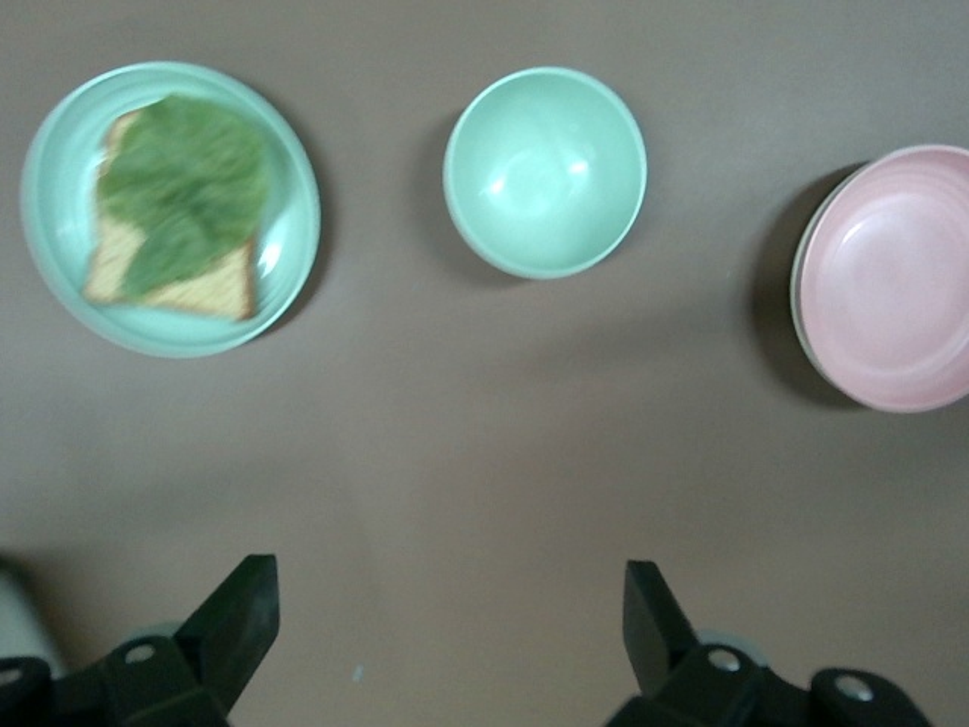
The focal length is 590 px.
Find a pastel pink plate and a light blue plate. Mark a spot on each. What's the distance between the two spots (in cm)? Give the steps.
Pastel pink plate: pixel (880, 291), depth ≈ 46.5 cm
Light blue plate: pixel (65, 155), depth ≈ 40.9 cm
Offset across the image ≈ 61.7 cm
Depth offset = 46.5 - 40.9 = 5.6 cm
Total distance = √(offset across the image² + depth offset²) = √(61.7² + 5.6²) = 62.0 cm
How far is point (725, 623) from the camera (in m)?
0.521
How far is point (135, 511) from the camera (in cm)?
47.0
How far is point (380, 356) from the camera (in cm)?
46.0
